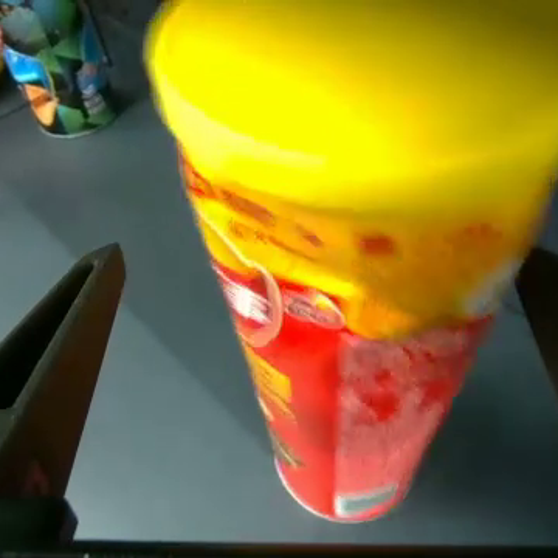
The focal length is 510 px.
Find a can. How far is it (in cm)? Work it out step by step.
Location: (53, 53)
Edge pixels: (12, 74), (101, 48)
Apparent size = √((101 - 12)² + (74 - 48)²) = 93 px
Physical size ≈ 6.7 cm
Distance from the camera = focal length × physical size / apparent size = 510 × 6.7 / 93 = 36.7 cm
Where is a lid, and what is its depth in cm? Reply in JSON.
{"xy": [369, 92], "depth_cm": 7.2}
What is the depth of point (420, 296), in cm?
8.6
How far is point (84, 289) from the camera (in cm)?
10.2
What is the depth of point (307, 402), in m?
0.13
